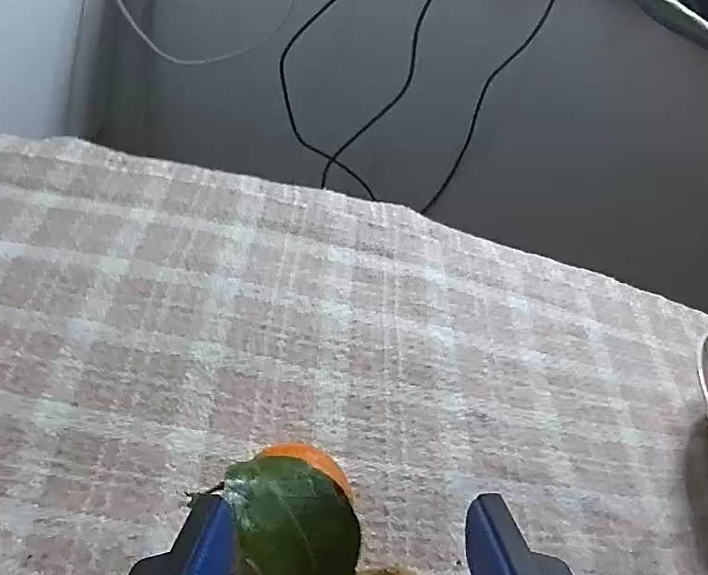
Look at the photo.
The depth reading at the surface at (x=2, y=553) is 12.5 centimetres.
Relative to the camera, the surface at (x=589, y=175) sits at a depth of 60.7 centimetres.
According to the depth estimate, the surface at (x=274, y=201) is 29.0 centimetres from the camera.
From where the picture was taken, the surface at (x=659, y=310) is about 34.5 centimetres away.
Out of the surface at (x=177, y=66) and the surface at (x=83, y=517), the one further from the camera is the surface at (x=177, y=66).
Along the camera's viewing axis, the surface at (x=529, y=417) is 23.1 centimetres out.
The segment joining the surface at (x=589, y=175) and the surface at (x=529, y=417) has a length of 46.3 centimetres.
